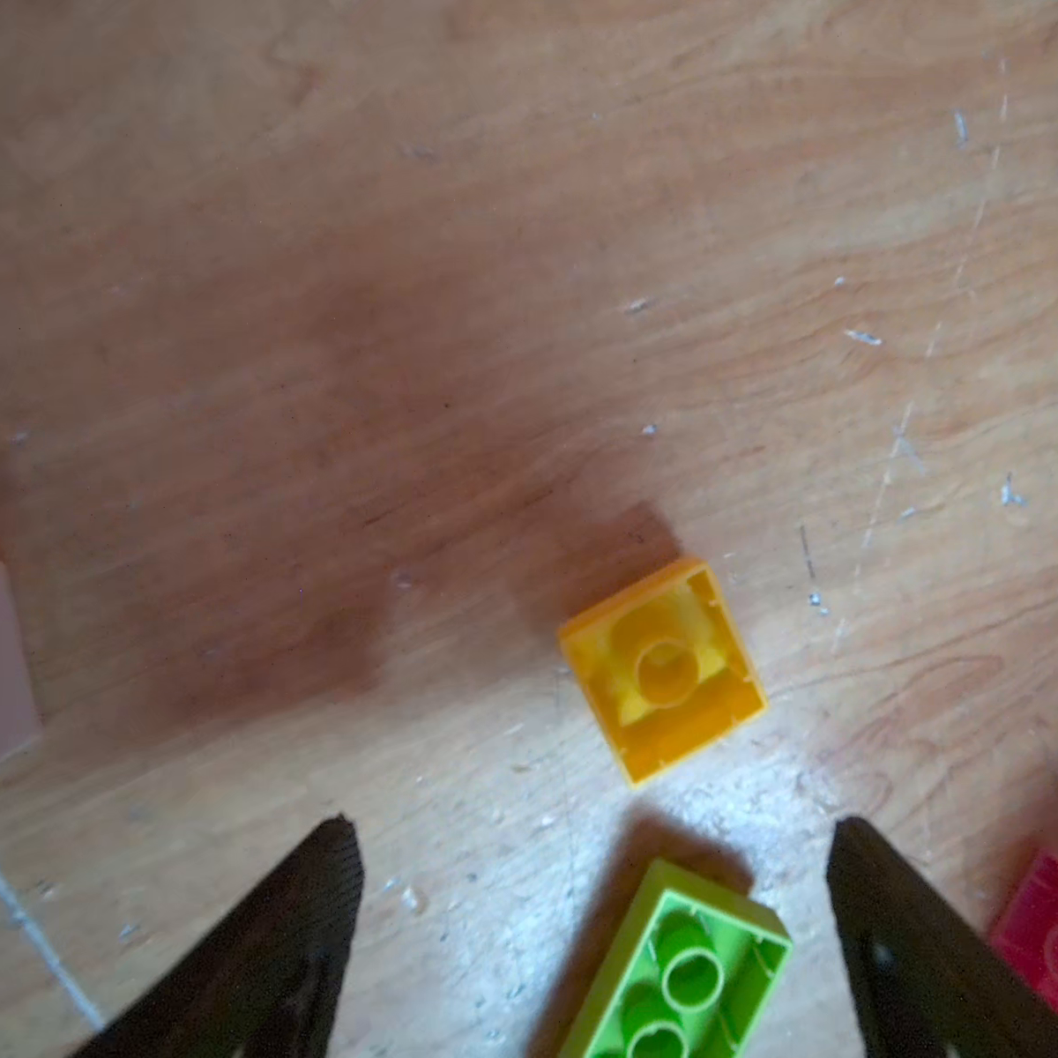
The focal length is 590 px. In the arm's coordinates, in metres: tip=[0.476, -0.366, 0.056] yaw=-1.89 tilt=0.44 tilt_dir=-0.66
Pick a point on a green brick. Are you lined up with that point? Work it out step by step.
Green brick: at (696, 960)
Going straight down, the gripper lands at: (567, 755)
Error right in the picture ≈ 0.026 m
Error up in the picture ≈ -0.042 m
Picture right, in the arm's axes = (cos(yaw), sin(yaw)) = (cos(-1.89), sin(-1.89)) = (-0.314, -0.949)
Picture up, in the arm's axes = (-sin(yaw), cos(yaw)) = (0.949, -0.314)
Move = error right × picture right + error up × picture up = 0.026 × (-0.314, -0.949) + (-0.042) × (0.949, -0.314) = (-0.048, -0.011) m
New position = tip + move = (0.476, -0.366) + (-0.048, -0.011) = (0.428, -0.377) m
Distance to move = √((-0.048)² + (-0.011)²) = 0.049 m
Lined up (within 0.02 m)? 0.049 ≥ 0.02, so no
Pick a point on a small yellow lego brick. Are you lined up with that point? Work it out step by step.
Small yellow lego brick: at (654, 651)
Going straight down, the gripper lands at: (567, 755)
Error right in the picture ≈ 0.017 m
Error up in the picture ≈ 0.023 m
Picture right, in the arm's axes = (cos(yaw), sin(yaw)) = (cos(-1.89), sin(-1.89)) = (-0.314, -0.949)
Picture up, in the arm's axes = (-sin(yaw), cos(yaw)) = (0.949, -0.314)
Move = error right × picture right + error up × picture up = 0.017 × (-0.314, -0.949) + 0.023 × (0.949, -0.314) = (0.016, -0.023) m
New position = tip + move = (0.476, -0.366) + (0.016, -0.023) = (0.492, -0.389) m
Distance to move = √(0.016² + (-0.023)²) = 0.028 m
Lined up (within 0.02 m)? 0.028 ≥ 0.02, so no
